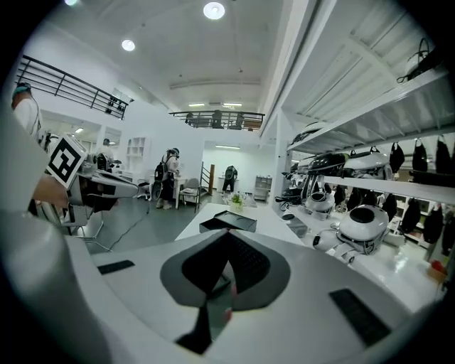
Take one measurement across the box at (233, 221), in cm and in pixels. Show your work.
Actual size ~ 31.4 cm
Endpoints: (205, 221), (256, 221)
Size in pixels = 256 - 205 = 51 px
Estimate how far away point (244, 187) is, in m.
5.443
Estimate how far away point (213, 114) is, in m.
4.517
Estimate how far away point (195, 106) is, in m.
6.945
